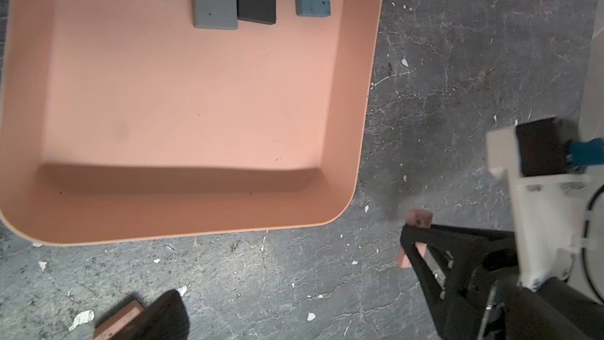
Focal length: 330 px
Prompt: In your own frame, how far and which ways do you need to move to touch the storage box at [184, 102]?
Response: 10.0 cm to the left; 1.0 cm up; 12.4 cm forward.

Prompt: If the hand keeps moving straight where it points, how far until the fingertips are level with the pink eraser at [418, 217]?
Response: ~14.4 cm.

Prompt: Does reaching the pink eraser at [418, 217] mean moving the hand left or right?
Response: Right.

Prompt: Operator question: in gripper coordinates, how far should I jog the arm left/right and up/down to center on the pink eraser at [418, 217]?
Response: 5.8 cm to the right; 9.2 cm down.

